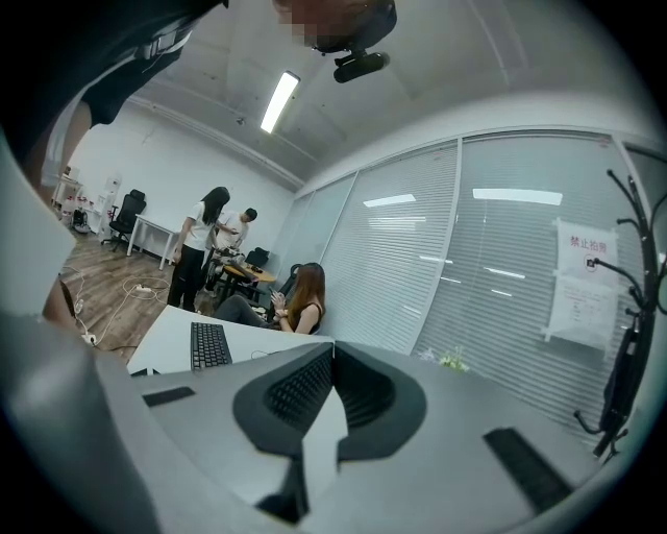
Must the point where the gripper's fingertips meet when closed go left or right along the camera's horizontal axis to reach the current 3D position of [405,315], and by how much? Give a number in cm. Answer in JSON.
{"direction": "right", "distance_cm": 37.4}

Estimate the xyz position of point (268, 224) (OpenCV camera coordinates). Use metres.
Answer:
(-1.400, -0.811, 3.125)

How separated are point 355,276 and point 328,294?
11.96 inches

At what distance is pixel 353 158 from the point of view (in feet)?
5.79

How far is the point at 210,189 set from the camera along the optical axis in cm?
235.4

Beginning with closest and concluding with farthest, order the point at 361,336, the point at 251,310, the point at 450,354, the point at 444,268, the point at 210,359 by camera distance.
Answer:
the point at 210,359, the point at 450,354, the point at 444,268, the point at 361,336, the point at 251,310

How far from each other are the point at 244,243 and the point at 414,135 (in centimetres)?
326.9

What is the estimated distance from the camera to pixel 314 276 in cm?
111.4

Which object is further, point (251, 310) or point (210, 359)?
point (251, 310)

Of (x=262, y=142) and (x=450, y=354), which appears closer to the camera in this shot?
(x=450, y=354)

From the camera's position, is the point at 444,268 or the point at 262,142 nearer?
the point at 444,268

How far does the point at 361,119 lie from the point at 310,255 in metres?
2.21

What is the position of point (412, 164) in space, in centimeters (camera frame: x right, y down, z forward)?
(60.6, -77.0, 102.9)

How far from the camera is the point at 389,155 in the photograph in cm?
121.6

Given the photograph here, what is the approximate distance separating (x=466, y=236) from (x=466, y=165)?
0.49 m

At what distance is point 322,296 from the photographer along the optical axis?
1.14 metres

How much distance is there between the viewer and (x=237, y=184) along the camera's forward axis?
2.62 m

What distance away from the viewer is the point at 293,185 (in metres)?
3.23

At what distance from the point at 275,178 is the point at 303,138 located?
102.1 centimetres

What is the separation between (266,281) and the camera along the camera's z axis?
209.8cm

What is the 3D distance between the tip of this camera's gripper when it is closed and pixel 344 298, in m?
1.04

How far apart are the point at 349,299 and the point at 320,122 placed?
2.90 m

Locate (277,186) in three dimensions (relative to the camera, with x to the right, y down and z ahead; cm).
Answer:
(-121.4, -164.8, 305.4)

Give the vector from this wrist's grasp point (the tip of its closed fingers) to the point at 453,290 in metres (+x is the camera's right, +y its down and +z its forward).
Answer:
(0.550, 0.072, 0.499)

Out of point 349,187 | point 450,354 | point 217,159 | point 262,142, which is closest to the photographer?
point 450,354

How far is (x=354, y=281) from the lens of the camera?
110.1 cm

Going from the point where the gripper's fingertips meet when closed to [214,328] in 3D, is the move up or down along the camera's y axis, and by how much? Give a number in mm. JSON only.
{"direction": "down", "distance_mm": 226}
